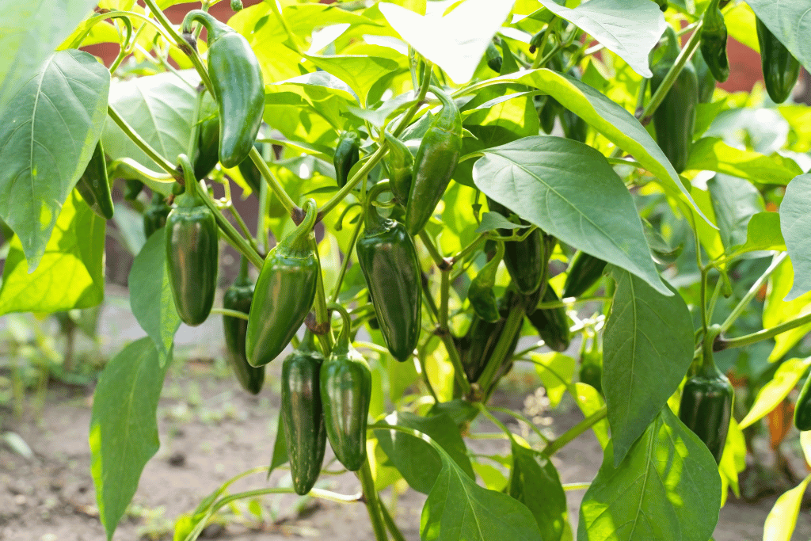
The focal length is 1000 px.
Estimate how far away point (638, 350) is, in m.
0.459
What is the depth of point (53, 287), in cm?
52.8
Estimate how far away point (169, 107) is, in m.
0.506
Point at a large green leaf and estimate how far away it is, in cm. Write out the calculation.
Position in the image: (641, 356)
Edge pixels: (617, 465), (651, 288)
Apparent span = sqrt((651 - 617)^2 + (465 - 288)^2) = 180 px
Actual span ≈ 8.2 cm
Depth = focal length * actual span / apparent span = 1000 * 8.2 / 180 = 45.6 cm
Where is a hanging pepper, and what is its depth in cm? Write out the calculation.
Position in the image: (392, 277)
Edge pixels: (375, 184), (408, 359)
Apparent span = sqrt((408 - 375)^2 + (359 - 184)^2) = 178 px
Actual span ≈ 7.4 cm
Depth = focal length * actual span / apparent span = 1000 * 7.4 / 178 = 41.6 cm
